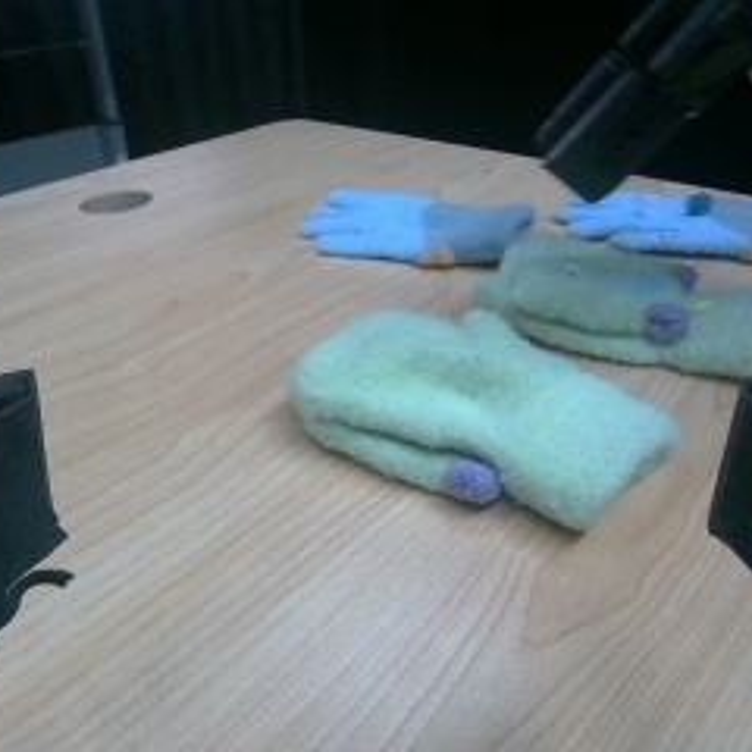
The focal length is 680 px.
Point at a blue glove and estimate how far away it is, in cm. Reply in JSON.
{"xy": [690, 227], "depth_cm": 35.4}
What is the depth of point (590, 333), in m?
0.268
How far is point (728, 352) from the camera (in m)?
0.249
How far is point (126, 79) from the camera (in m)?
1.772
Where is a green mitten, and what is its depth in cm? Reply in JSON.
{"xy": [430, 396], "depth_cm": 21.5}
